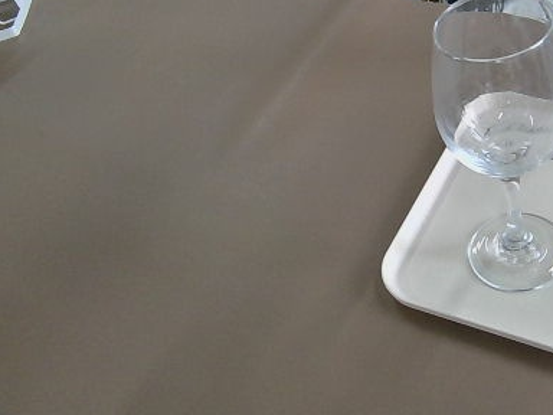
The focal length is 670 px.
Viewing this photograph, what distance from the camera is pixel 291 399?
1.483 feet

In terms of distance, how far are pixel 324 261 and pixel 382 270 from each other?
5.4 centimetres

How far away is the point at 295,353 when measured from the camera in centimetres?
47.5

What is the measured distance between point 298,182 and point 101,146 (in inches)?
9.61

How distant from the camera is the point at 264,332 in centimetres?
49.6

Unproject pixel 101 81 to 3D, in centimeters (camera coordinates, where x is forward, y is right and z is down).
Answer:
(80.8, -20.5, -14.9)

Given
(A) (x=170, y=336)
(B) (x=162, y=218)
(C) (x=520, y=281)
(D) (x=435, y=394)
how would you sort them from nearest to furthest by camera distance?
(D) (x=435, y=394) < (C) (x=520, y=281) < (A) (x=170, y=336) < (B) (x=162, y=218)

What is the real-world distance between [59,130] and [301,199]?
0.34 m

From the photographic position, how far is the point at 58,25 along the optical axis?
0.94 m

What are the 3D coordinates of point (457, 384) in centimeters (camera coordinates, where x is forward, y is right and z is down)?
(41.9, 11.5, 11.3)

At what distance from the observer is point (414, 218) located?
50.9 centimetres

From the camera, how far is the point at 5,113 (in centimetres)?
82.9

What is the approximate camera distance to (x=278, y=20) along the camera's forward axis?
0.78m

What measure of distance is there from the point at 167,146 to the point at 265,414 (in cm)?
32.3

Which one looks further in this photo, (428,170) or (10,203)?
(10,203)

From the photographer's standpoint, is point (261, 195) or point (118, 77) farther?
point (118, 77)

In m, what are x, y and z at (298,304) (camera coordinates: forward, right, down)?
(0.502, 0.017, 0.073)

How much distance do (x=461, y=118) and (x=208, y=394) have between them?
0.27 metres

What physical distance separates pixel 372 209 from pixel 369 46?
0.741ft

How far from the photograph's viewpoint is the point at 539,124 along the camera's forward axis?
34.1 cm

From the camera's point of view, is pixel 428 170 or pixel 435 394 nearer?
pixel 435 394

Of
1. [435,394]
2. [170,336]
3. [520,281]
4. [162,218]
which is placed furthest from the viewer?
[162,218]

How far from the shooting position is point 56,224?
0.66 metres
